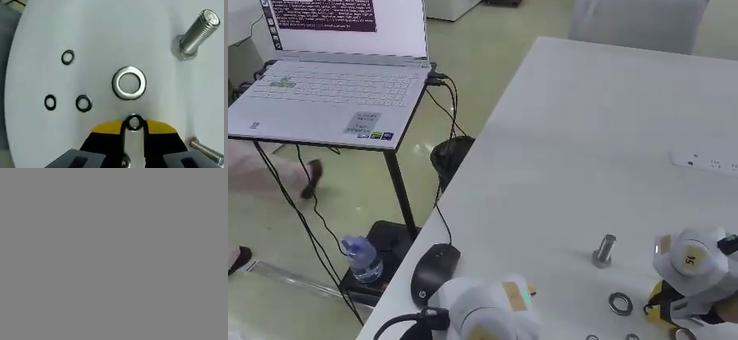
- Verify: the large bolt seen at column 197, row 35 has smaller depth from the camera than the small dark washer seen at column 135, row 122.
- Yep
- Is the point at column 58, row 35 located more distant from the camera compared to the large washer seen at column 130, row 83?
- Yep
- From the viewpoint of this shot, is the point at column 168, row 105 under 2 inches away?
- Nope
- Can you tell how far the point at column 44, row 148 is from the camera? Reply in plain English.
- Roughly 5.2 inches from the viewpoint.
